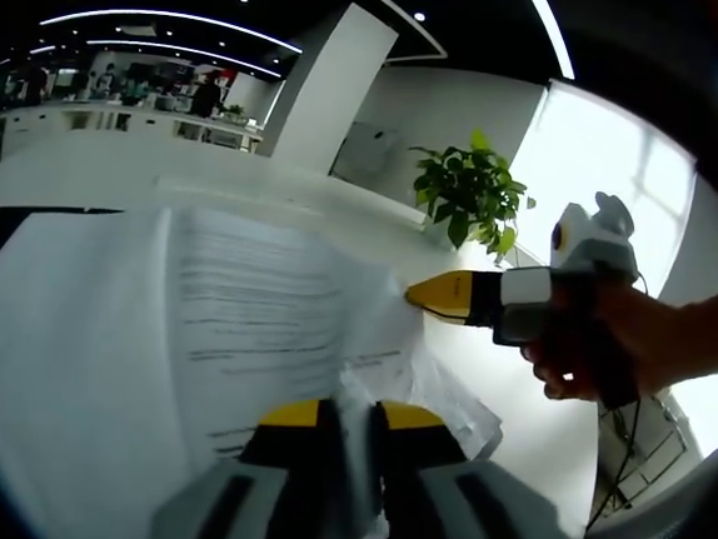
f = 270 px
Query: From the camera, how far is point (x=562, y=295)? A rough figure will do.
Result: Around 12 centimeters.
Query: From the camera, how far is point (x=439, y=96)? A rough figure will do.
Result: Around 266 centimeters.
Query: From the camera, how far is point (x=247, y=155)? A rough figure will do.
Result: Around 76 centimeters.
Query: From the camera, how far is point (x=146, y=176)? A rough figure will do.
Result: Around 29 centimeters.
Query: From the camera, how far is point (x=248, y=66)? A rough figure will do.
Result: Around 466 centimeters.
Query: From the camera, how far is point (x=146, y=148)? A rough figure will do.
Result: Around 42 centimeters.
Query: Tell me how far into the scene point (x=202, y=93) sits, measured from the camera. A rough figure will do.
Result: Around 290 centimeters.
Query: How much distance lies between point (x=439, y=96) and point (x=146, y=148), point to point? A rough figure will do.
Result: Around 328 centimeters.
